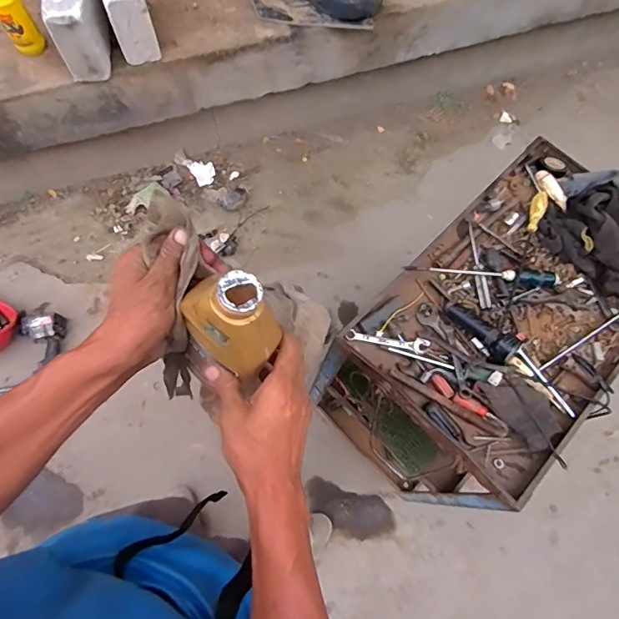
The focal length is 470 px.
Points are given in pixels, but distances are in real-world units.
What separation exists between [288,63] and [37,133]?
30.70 inches

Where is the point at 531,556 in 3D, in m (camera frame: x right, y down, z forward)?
(0.638, 0.708, 1.336)

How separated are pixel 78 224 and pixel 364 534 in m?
1.39

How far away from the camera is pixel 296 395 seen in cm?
41.2

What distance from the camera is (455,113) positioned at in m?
1.88

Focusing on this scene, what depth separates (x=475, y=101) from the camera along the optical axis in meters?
1.88

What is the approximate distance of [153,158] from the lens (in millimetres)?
1713

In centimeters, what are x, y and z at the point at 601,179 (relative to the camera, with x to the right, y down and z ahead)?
(56.6, -25.1, 90.0)

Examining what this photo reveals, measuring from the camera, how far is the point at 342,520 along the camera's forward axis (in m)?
1.38

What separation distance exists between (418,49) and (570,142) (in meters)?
0.75

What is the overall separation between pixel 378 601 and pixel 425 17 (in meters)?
1.77

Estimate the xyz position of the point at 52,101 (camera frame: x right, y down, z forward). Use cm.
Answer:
(-71.9, -58.2, 130.1)

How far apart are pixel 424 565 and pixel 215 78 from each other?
1.58 metres

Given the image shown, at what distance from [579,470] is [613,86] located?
61.76 inches

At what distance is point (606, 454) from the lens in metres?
1.41

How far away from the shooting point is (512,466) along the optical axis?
0.78m

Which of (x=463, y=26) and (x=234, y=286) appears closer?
(x=234, y=286)

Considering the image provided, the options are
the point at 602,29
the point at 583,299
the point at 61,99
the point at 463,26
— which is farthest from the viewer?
the point at 602,29

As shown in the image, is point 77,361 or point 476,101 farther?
point 476,101

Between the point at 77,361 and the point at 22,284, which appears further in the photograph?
the point at 22,284

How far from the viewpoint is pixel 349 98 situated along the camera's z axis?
1.80m

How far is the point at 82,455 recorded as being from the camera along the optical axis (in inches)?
54.90

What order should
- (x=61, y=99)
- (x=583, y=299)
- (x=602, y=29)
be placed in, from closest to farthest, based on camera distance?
(x=583, y=299), (x=61, y=99), (x=602, y=29)
